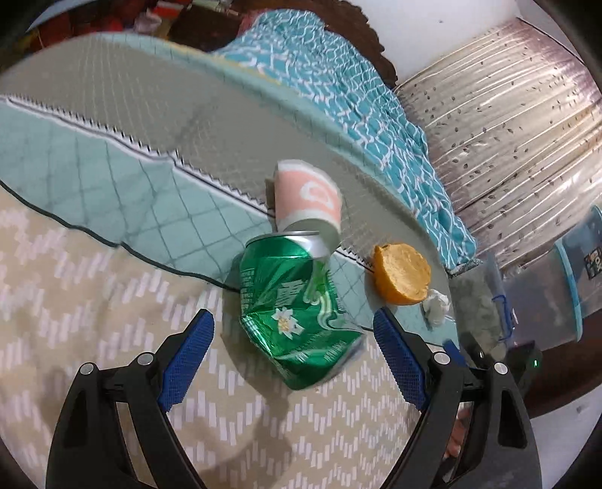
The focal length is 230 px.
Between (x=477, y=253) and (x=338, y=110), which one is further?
(x=477, y=253)

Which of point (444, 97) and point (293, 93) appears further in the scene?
point (444, 97)

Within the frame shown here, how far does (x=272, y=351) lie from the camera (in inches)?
4.72

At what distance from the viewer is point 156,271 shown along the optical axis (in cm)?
12.5

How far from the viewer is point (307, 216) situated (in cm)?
18.1

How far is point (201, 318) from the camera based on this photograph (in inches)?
3.89

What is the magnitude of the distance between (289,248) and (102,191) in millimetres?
138

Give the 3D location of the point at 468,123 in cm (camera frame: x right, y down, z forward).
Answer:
(130.1, -96.9, 116.1)

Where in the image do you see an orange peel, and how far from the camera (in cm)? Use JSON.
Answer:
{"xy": [401, 275], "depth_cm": 26.3}

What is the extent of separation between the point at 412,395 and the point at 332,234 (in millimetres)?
147

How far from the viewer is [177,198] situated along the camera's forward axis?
0.15 metres

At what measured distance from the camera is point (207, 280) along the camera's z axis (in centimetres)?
14.8

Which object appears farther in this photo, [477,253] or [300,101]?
[477,253]

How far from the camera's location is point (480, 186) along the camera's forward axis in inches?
44.07

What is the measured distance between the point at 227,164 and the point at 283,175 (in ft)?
0.18

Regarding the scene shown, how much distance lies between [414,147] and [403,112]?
634mm

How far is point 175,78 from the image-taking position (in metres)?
0.21

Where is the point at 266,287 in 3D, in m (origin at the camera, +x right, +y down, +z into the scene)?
(-0.017, 0.020, 0.133)

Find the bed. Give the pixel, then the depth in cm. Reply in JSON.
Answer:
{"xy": [113, 263], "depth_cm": 10.7}

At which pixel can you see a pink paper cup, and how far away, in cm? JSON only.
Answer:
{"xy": [307, 199], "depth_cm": 19.0}

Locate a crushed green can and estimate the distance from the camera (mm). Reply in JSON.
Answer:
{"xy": [297, 312], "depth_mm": 140}
